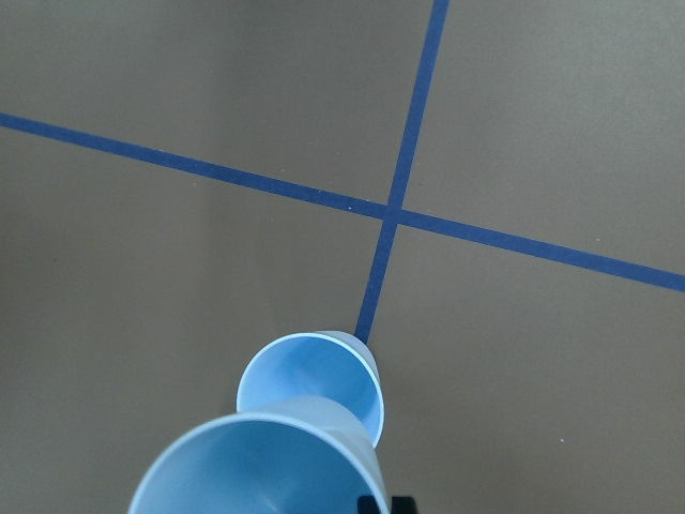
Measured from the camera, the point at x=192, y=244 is 34.8 centimetres away.
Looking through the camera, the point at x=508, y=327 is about 31.6 centimetres away.
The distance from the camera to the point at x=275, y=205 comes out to 33.9 centimetres.
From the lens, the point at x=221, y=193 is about 34.5 centimetres away.
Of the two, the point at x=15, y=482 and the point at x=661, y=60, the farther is the point at x=15, y=482.
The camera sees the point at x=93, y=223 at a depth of 35.9 centimetres.
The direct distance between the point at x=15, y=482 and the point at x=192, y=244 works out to 22.5 centimetres.
